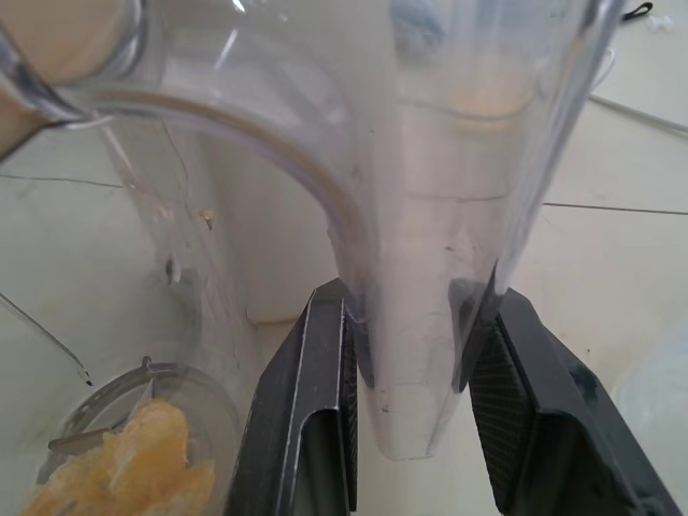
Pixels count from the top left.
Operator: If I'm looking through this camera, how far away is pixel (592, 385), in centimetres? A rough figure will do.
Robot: It's about 6 cm away.
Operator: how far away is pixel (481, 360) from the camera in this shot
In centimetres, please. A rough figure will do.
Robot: 7 cm.
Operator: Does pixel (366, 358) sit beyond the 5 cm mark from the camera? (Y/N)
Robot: Y
